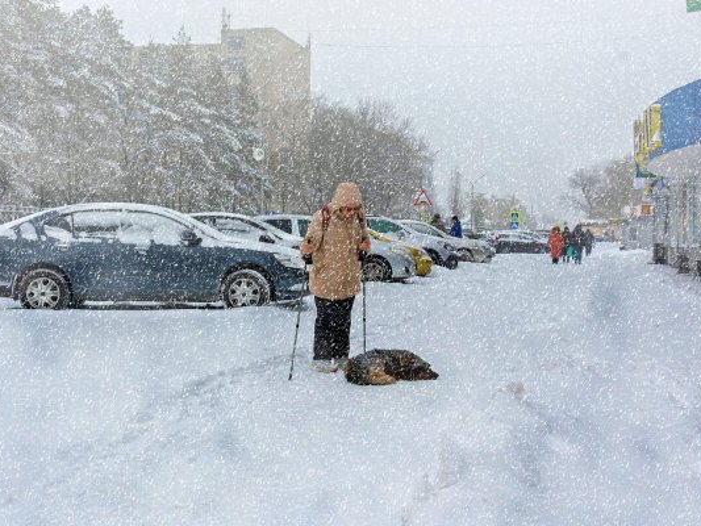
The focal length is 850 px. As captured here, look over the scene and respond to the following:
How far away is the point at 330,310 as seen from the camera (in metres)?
7.39

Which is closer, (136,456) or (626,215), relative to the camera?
(136,456)

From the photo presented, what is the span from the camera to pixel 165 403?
6048 mm

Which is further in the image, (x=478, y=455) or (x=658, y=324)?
(x=658, y=324)

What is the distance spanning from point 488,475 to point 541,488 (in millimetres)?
280

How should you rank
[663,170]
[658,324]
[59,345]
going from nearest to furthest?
[59,345]
[658,324]
[663,170]

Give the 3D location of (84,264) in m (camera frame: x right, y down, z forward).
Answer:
(-3.51, 0.03, 11.34)

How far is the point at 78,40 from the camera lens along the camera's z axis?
43502 mm

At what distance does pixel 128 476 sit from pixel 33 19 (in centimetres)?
3946

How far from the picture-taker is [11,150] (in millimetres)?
35410

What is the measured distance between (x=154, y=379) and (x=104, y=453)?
200 centimetres

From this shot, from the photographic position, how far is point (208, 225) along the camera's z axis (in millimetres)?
13315

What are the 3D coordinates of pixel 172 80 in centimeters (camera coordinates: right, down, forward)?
(-1133, -1163, 5462)

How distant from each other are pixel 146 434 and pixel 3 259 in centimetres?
699

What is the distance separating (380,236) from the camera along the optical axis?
1991cm

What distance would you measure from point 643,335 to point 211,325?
500 cm

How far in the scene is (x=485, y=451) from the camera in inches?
187

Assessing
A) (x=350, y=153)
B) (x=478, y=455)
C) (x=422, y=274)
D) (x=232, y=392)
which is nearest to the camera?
(x=478, y=455)

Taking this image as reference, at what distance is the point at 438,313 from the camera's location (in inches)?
490

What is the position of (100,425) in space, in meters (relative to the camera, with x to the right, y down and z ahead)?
(-1.58, 1.03, 5.43)

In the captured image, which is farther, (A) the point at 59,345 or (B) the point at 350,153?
(B) the point at 350,153

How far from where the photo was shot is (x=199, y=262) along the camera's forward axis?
37.8 feet

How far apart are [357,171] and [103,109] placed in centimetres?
1882
